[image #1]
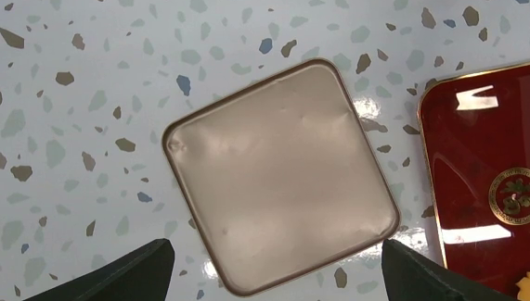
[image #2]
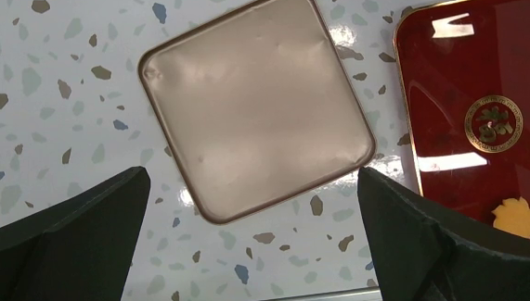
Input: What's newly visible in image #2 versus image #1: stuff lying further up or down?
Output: down
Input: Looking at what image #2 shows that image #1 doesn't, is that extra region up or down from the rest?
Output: down
